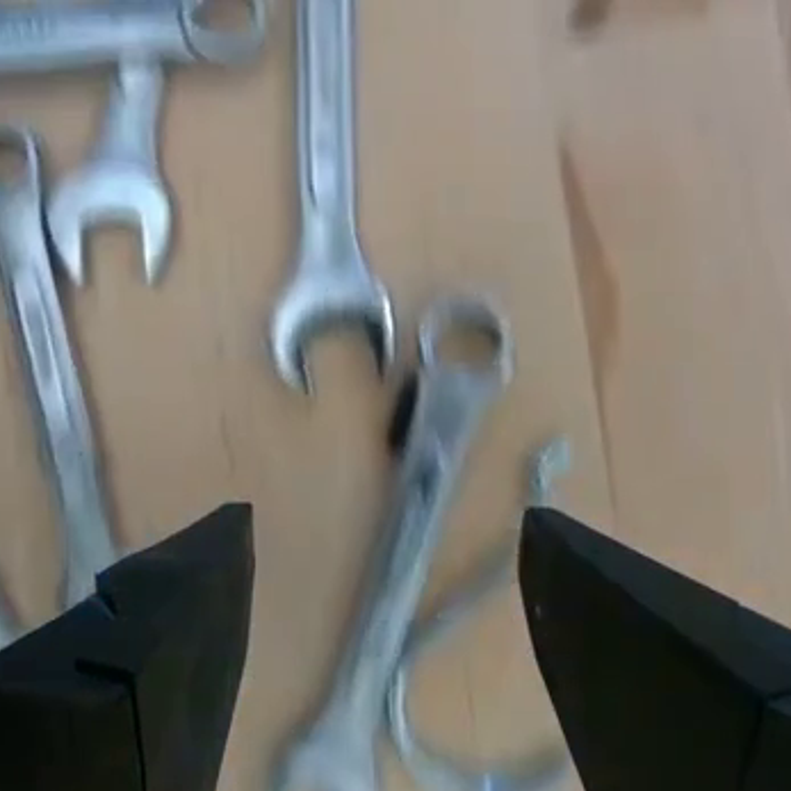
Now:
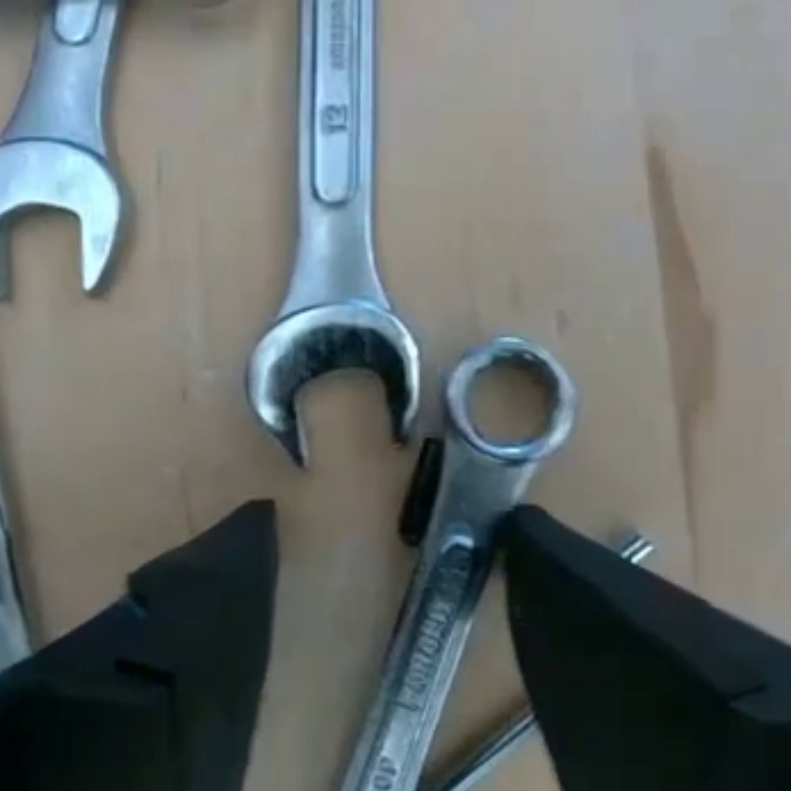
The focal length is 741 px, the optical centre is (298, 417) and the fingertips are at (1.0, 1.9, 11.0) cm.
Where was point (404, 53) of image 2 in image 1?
[374, 95]
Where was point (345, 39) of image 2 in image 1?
[330, 85]
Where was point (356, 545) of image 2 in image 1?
[352, 457]
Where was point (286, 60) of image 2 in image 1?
[287, 102]
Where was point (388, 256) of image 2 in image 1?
[369, 240]
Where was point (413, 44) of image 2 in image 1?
[380, 88]
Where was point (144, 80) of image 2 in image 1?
[184, 124]
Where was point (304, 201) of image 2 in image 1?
[305, 206]
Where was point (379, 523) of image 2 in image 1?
[370, 441]
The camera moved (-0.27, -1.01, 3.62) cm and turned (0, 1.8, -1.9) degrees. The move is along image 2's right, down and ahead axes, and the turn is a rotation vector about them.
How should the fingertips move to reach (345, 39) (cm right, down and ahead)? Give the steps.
In image 1: (330, 85)
Lens distortion: small
Without the rotation = (330, 85) rotated by (0, -1.8, 1.9) degrees = (318, 86)
Disparity in y = 86 - 39 = 47 px
Pixels from centre = 86 - 417 = -331 px
Depth = (focal length × move down - pixels from centre × move ahead) / disparity = (741 × (-1.01) - (-331) × 3.62) / 47 = (-748.41 - (-1198.22)) / 47 = 449.81 / 47 = 9.6 cm
Right of the camera = (x - centre x) × depth / focal length = (345 - 298) × 9.6 / 741 = 0.6 cm
Down from the camera = (y - centre y) × depth / focal length = (39 - 417) × 9.6 / 741 = -4.9 cm
Offset = (right, down, depth) - fingertips = (0.6, -4.9, 9.6) - (1.0, 1.9, 11.0) = (-0.4, -6.8, -1.4) cm
Between the fingers? no
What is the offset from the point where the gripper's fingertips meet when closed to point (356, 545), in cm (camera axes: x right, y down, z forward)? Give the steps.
In image 1: (352, 457)
Lens distortion: small
Without the rotation = (352, 457) rotated by (0, -1.8, 1.9) degrees = (327, 458)
Disparity in y = 458 - 545 = -87 px
Pixels from centre = 458 - 417 = 41 px
Depth = (focal length × move down - pixels from centre × move ahead) / disparity = (741 × (-1.01) - 41 × 3.62) / (-87) = (-748.41 - 148.42) / (-87) = -896.83 / (-87) = 10.3 cm
Right of the camera = (x - centre x) × depth / focal length = (356 - 298) × 10.3 / 741 = 0.8 cm
Down from the camera = (y - centre y) × depth / focal length = (545 - 417) × 10.3 / 741 = 1.8 cm
Offset = (right, down, depth) - fingertips = (0.8, 1.8, 10.3) - (1.0, 1.9, 11.0) = (-0.2, -0.1, -0.7) cm
Between the fingers? yes
